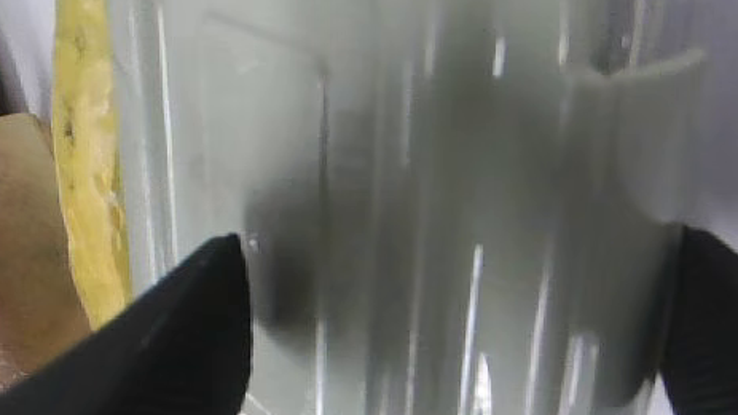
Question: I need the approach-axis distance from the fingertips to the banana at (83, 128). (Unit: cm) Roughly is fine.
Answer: 9

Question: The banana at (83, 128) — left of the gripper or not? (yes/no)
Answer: Yes

